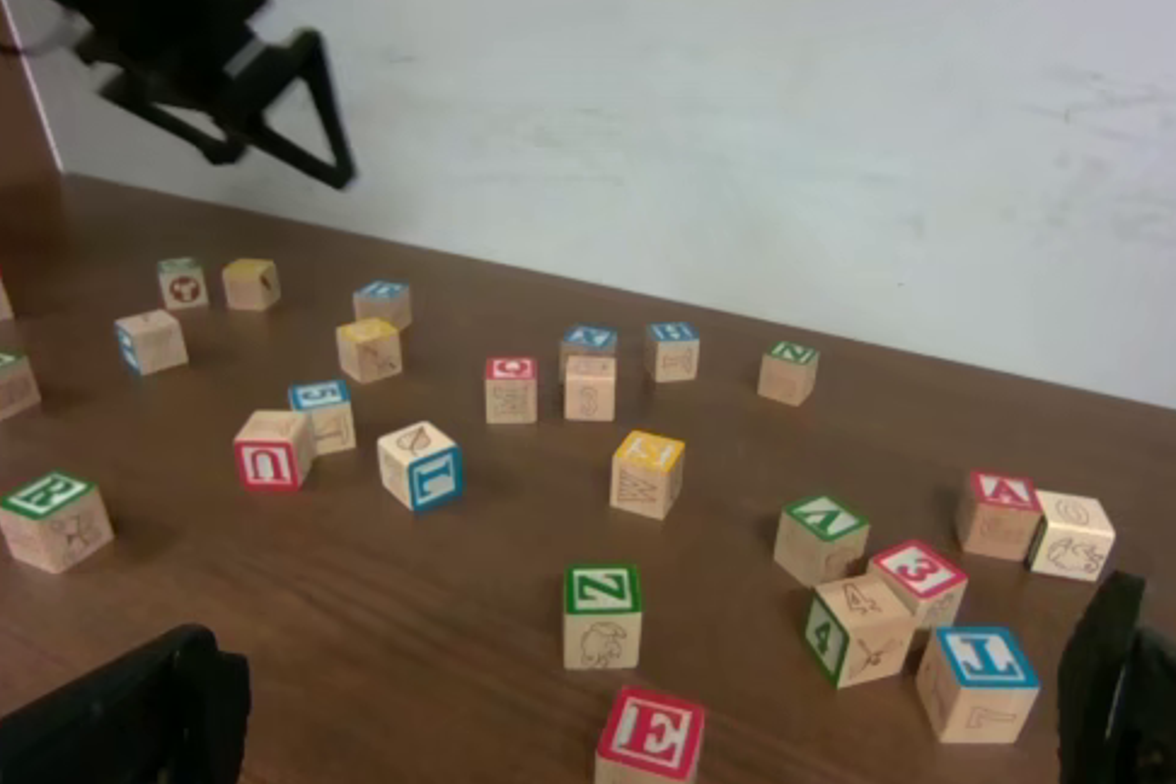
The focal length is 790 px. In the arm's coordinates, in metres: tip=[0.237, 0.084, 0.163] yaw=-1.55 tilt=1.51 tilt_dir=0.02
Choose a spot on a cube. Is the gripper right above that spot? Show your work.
Cube: pixel (54, 523)
Spot straight below the gripper: below the image
Offset right in the image: about -0.242 m
Offset up in the image: about 0.204 m
Image right, in the arm's axes = (cos(yaw), sin(yaw)) = (cos(-1.55), sin(-1.55)) = (0.021, -1.000)
Image up, in the arm's axes = (-sin(yaw), cos(yaw)) = (1.000, 0.021)
Move = offset right * image right + offset up * image up = -0.242 * (0.021, -1.000) + 0.204 * (1.000, 0.021) = (0.199, 0.246) m
Goal = tip + move = (0.237, 0.084) + (0.199, 0.246) = (0.436, 0.330) m
Distance to move = sqrt(0.199^2 + 0.246^2) = 0.316 m
Lined up (within 0.02 m)? 0.316 >= 0.02, so no
